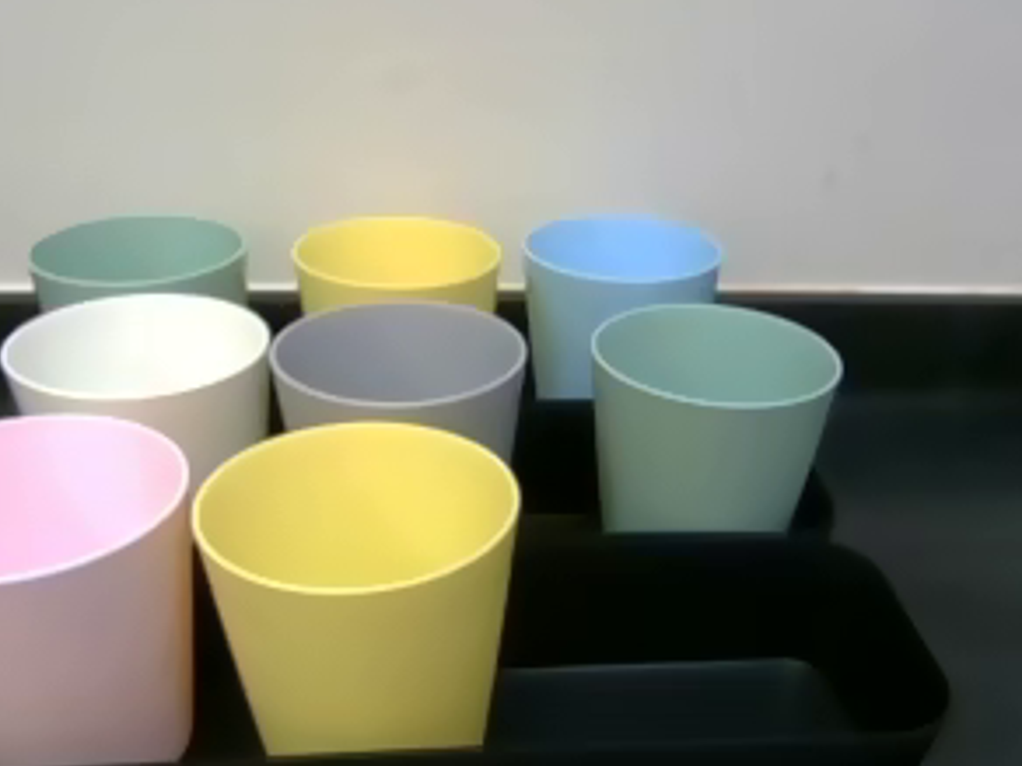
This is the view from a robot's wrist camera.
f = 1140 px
> The arm sets a ruler down so it separates the yellow cup located at (358,512) from the pink cup located at (8,529). Which side of the ruler is the yellow cup located at (358,512) on in the image, right or left?
right
> A vertical line sweeps across the photo from right to left. Which does it reach last, the pink cup located at (8,529) or the yellow cup located at (358,512)?
the pink cup
> Suppose the robot wants the black tray located at (715,683) to leave its view as fast as possible. Should it rotate the camera left or right?
left
